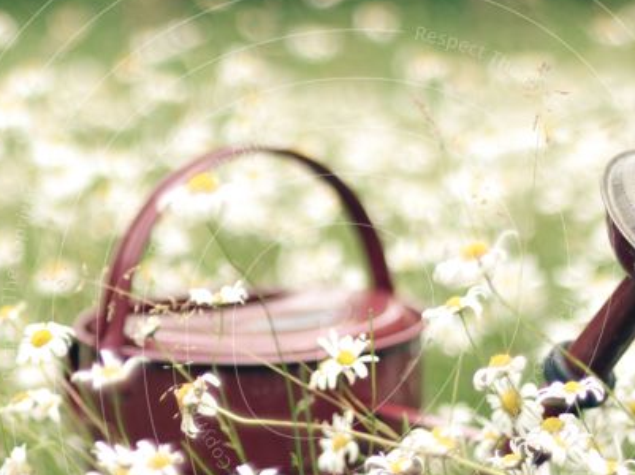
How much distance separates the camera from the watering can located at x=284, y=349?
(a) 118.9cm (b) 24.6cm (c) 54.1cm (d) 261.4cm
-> a
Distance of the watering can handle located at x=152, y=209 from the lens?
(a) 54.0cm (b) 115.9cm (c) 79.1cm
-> b
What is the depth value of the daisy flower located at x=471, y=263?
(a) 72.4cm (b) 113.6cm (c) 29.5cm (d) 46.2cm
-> b
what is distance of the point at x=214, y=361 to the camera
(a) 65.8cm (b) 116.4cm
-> b
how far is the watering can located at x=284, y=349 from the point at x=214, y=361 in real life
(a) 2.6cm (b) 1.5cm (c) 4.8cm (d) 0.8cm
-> c
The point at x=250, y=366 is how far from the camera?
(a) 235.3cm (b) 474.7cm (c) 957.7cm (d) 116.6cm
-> d
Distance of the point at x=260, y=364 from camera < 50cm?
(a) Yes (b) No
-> b
